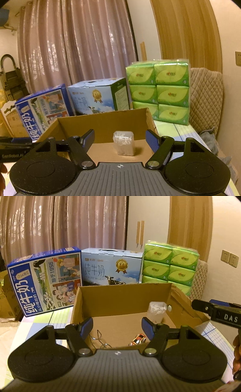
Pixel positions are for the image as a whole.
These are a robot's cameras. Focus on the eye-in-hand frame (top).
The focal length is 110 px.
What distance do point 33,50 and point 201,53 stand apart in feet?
6.513

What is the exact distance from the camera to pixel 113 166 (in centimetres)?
5.5

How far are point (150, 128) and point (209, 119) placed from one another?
0.577 m

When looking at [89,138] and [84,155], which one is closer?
[84,155]

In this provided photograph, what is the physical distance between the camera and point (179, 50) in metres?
0.501

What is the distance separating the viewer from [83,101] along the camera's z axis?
0.484 metres

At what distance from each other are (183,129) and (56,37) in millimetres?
1673

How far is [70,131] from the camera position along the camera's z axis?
39.0 centimetres

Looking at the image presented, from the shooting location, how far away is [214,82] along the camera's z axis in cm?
49.5

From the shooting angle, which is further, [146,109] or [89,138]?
[146,109]

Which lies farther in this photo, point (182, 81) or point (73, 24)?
point (73, 24)

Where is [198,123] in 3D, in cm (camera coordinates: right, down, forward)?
(48.6, 11.8, 57.8)

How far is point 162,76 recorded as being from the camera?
38.5cm

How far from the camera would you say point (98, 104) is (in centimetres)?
44.7

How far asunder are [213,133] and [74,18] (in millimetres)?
1839

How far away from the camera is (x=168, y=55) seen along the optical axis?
0.515m

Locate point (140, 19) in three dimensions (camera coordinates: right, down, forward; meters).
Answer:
(0.160, -0.680, 0.712)
